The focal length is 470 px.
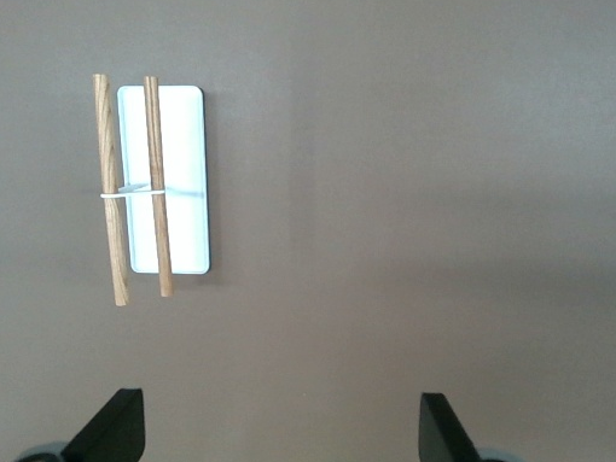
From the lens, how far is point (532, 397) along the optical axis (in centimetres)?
63.7

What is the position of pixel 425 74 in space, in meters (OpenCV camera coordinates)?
(0.142, -0.189, 0.567)

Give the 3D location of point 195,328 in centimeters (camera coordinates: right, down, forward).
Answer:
(-15.7, 13.6, 64.8)

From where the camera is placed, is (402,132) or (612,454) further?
(612,454)

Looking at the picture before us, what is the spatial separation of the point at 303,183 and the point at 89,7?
0.34m

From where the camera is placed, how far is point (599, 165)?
0.57 m

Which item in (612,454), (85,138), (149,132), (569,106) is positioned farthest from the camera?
(612,454)

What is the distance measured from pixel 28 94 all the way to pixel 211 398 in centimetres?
47.5

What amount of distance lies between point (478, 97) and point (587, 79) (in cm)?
12.9

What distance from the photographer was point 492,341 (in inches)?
24.63

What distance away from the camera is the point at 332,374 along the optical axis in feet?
2.13

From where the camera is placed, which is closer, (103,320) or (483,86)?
(483,86)

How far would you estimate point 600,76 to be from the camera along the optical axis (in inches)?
21.85

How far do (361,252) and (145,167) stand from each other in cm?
30.0

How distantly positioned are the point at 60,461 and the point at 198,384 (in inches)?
23.18

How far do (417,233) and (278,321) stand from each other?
0.724 feet

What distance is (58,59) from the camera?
1.933 feet

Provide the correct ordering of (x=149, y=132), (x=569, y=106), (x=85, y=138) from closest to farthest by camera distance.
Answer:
(x=149, y=132), (x=569, y=106), (x=85, y=138)

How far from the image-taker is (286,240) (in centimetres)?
61.6

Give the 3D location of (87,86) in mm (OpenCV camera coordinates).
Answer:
(-278, -183, 593)

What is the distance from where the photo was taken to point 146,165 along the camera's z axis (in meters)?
0.60

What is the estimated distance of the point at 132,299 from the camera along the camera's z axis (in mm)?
645

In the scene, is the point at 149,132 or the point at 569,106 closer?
the point at 149,132
